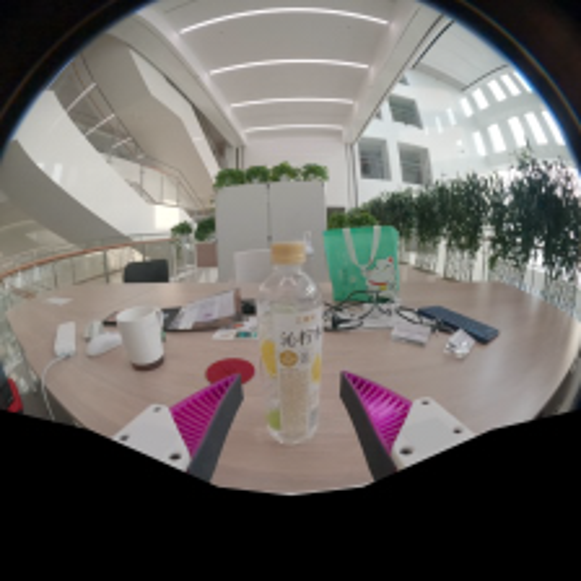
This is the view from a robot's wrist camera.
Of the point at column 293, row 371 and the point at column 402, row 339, the point at column 293, row 371 is higher.
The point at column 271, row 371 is eleven centimetres above the table.
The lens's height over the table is twenty-three centimetres.
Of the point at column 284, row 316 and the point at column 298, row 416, the point at column 284, row 316 is higher.
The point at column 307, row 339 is fourteen centimetres above the table.
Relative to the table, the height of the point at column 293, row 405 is seven centimetres.
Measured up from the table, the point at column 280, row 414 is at six centimetres.
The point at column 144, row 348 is five centimetres above the table.
